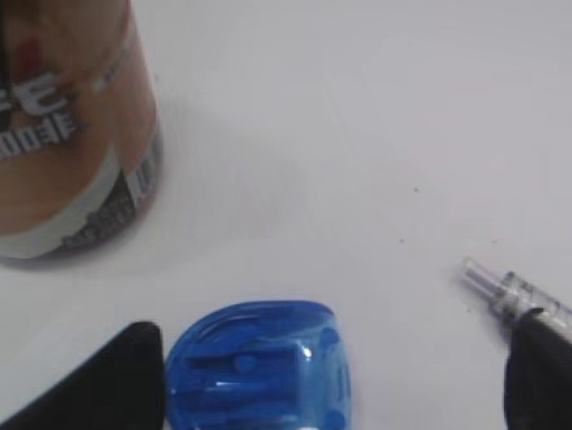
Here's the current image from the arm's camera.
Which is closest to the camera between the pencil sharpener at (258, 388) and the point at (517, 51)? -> The pencil sharpener at (258, 388)
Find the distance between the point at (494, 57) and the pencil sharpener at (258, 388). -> Around 13.8 centimetres
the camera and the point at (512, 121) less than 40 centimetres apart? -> Yes
